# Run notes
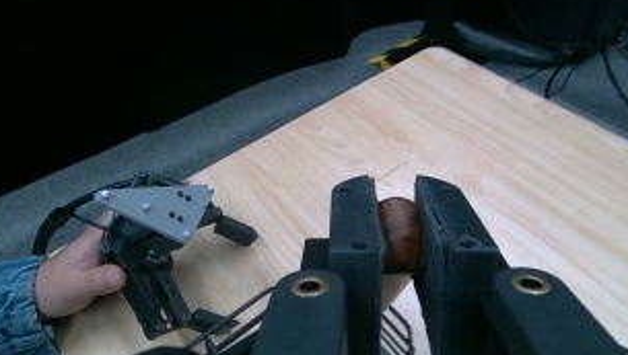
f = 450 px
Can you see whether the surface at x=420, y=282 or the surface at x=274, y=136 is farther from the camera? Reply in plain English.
I'd go with the surface at x=274, y=136.
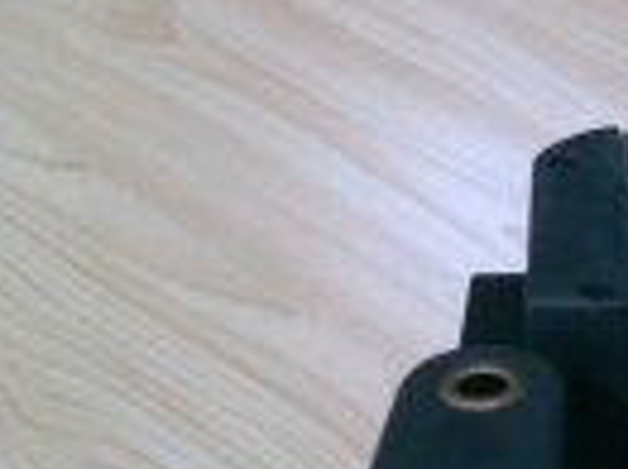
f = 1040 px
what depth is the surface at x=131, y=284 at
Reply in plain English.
Depth: 375 millimetres.
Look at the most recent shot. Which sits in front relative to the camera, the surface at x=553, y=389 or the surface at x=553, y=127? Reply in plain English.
The surface at x=553, y=389 is in front.
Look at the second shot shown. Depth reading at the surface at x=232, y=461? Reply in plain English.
Roughly 326 millimetres.
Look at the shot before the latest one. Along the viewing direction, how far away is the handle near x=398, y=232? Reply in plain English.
It's roughly 98 millimetres from the lens.
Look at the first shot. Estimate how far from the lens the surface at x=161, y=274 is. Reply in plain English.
377 millimetres or so.
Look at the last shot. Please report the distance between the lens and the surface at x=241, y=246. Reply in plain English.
Maybe 369 millimetres.
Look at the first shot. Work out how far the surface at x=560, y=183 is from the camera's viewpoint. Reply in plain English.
Around 455 millimetres.
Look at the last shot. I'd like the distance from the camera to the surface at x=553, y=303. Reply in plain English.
Maybe 77 millimetres.
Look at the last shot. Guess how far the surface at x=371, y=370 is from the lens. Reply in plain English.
Around 327 millimetres.
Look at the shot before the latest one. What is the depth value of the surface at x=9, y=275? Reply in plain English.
The surface at x=9, y=275 sits about 387 millimetres away.
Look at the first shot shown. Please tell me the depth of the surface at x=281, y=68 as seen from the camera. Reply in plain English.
1624 millimetres.
